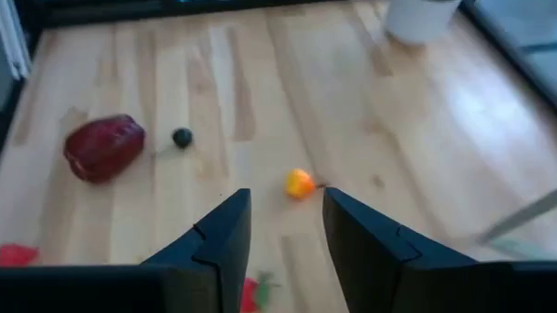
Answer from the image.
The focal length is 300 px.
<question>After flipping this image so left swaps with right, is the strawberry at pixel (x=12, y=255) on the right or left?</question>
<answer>Right</answer>
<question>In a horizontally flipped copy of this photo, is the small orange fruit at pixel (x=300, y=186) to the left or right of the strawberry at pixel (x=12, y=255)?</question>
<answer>Left</answer>
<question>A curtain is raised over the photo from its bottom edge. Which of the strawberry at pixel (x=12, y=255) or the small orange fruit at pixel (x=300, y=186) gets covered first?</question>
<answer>The strawberry</answer>
